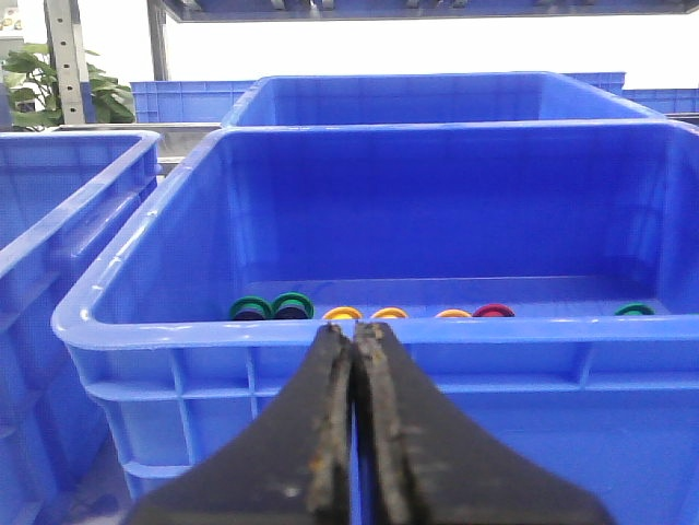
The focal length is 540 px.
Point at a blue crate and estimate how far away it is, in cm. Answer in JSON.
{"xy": [478, 97], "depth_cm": 77.2}
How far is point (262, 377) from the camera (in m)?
0.21
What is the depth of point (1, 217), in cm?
51.0
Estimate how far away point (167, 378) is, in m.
0.21
